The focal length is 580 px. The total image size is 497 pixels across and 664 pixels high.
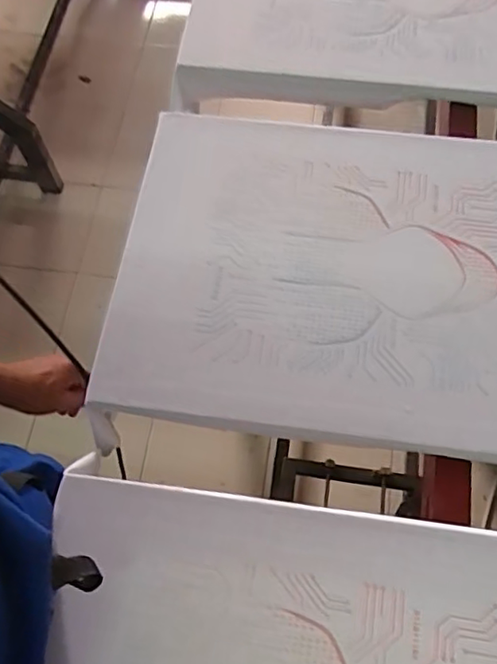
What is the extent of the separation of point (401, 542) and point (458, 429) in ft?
0.411

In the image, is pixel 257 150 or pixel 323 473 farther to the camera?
pixel 323 473

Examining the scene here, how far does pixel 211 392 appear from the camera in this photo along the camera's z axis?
601 mm

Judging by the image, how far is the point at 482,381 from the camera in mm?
580

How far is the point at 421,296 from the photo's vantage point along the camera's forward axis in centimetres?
65.0

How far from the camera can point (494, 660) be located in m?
0.488

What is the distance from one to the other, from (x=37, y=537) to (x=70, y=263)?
4.950ft

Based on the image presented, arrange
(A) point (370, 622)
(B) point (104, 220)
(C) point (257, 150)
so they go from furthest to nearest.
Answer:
(B) point (104, 220)
(C) point (257, 150)
(A) point (370, 622)

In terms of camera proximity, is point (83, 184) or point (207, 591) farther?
point (83, 184)

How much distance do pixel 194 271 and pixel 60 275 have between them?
1.256m

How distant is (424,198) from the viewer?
0.712 meters

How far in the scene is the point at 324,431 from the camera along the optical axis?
58.8 centimetres

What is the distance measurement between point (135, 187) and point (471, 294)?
1.494m

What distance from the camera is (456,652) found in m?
0.493

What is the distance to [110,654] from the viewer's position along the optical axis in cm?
49.5

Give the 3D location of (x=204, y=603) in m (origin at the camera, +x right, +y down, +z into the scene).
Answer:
(-0.040, 0.249, 0.514)

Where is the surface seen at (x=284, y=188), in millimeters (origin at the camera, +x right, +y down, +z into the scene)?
(44, -177, 732)

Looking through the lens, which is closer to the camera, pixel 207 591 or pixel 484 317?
pixel 207 591

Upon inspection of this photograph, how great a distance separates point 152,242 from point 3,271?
1.307 m

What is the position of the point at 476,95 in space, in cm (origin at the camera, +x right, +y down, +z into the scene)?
(30.5, -31.3, 79.3)

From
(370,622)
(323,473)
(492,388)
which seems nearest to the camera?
(370,622)

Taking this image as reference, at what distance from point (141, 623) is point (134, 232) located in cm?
42.7

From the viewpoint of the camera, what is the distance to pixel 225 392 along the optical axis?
0.600m
